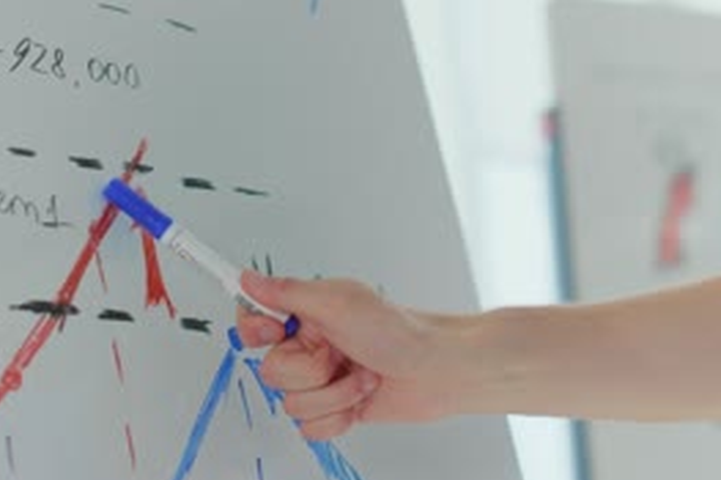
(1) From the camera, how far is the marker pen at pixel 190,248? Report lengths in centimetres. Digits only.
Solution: 107.8
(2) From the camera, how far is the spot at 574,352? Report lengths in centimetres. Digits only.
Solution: 116.9
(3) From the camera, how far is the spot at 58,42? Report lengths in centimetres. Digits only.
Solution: 108.4
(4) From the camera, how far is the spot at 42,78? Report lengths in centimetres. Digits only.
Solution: 107.3
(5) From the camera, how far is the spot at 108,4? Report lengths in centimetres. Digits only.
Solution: 111.0
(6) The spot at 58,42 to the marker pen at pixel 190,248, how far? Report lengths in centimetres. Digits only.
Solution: 12.9
